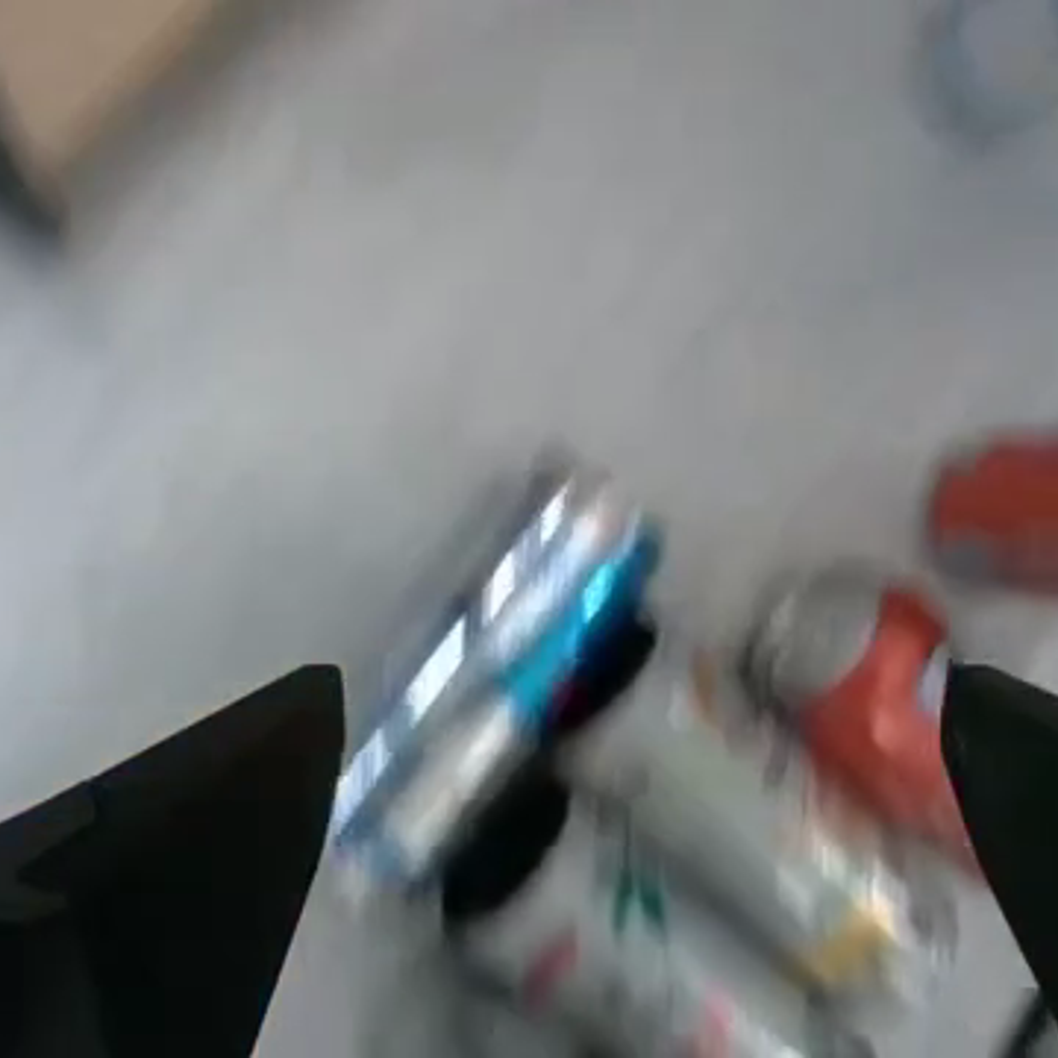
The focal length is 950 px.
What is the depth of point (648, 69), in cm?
33.0
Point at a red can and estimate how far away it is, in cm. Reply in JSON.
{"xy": [850, 656], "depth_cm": 31.6}
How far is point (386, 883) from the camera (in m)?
0.257
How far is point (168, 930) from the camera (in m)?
0.068
